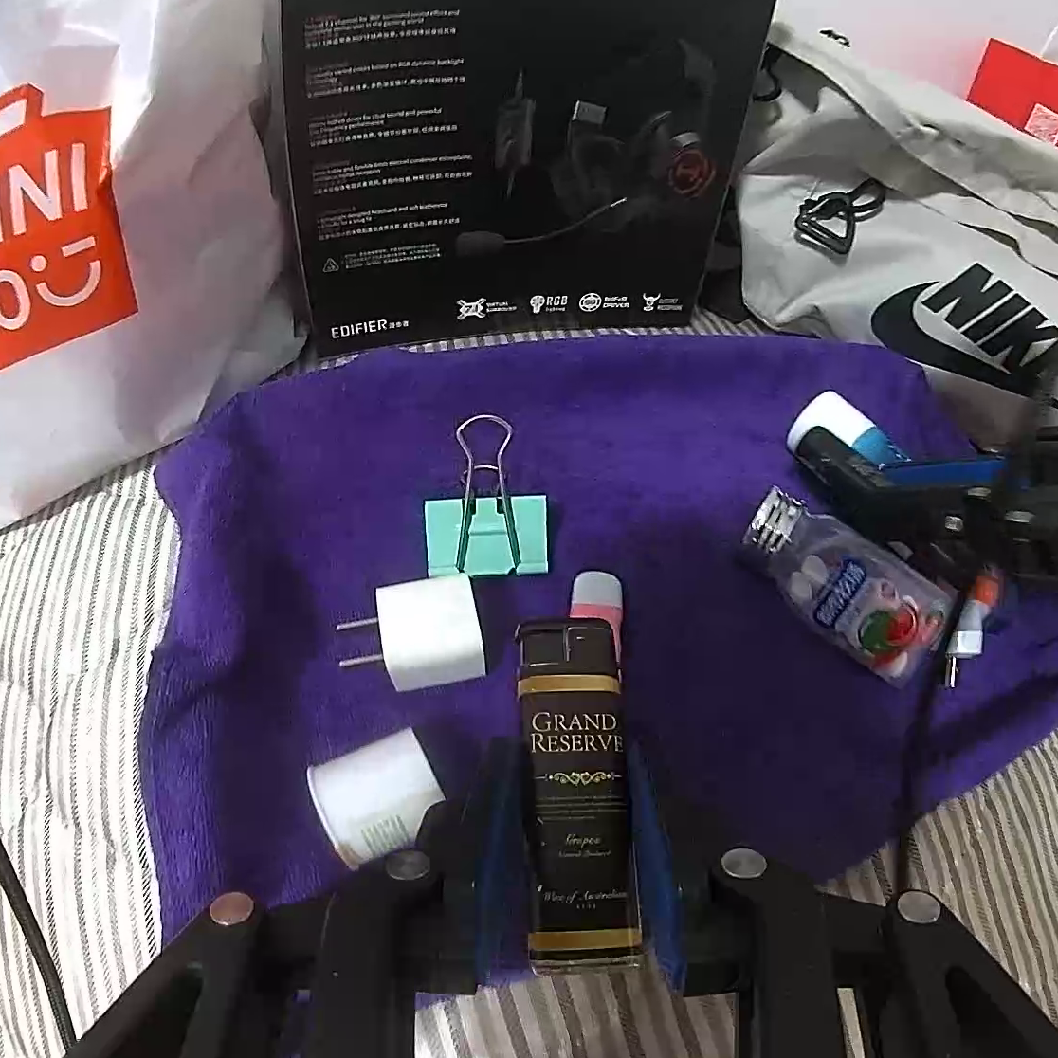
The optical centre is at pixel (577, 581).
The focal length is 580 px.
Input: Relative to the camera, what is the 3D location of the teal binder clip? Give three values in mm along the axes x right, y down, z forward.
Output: [-28, -23, 189]
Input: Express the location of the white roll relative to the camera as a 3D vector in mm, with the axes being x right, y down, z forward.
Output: [-47, 46, 129]
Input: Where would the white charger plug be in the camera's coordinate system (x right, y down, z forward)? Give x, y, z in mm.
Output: [-38, 8, 155]
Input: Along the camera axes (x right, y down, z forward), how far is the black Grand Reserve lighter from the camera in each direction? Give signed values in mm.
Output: [1, 35, 112]
